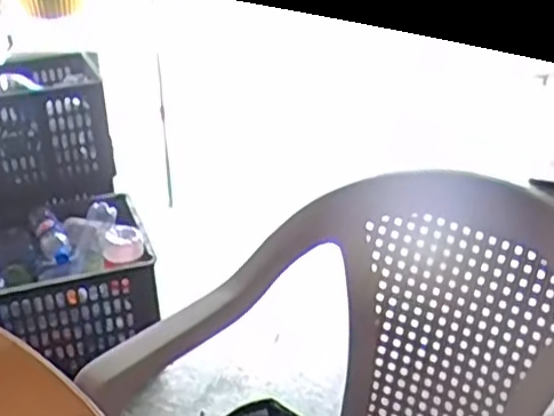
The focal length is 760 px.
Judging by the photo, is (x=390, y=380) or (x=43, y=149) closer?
(x=390, y=380)

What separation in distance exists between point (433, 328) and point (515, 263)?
0.435 feet

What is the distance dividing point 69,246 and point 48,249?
0.07 meters

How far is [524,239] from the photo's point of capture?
81.3 centimetres

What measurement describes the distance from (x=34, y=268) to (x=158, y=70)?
64.9 centimetres

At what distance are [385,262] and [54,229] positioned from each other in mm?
916

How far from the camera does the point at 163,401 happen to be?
1.64 metres

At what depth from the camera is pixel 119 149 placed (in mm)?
2344

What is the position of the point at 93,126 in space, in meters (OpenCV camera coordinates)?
(-0.415, -0.184, 1.696)

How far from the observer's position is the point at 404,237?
2.946 feet

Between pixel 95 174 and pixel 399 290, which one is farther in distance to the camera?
pixel 95 174

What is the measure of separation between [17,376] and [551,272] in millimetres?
541

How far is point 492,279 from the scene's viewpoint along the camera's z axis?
33.61 inches

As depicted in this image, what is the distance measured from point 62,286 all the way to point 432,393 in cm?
86.3

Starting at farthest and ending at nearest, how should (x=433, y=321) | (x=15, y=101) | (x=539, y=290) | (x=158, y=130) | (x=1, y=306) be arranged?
1. (x=158, y=130)
2. (x=15, y=101)
3. (x=1, y=306)
4. (x=433, y=321)
5. (x=539, y=290)

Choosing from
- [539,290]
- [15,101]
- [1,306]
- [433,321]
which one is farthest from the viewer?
[15,101]

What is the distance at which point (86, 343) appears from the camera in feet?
5.31

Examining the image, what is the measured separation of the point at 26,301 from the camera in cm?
150.6

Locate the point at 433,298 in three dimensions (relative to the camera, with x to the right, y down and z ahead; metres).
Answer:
(0.186, 0.108, 0.908)

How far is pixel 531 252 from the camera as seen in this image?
0.82 m

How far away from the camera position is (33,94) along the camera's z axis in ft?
5.54

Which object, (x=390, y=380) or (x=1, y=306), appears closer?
(x=390, y=380)

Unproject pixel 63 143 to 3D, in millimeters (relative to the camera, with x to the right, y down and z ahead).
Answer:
(-496, -150, 1743)
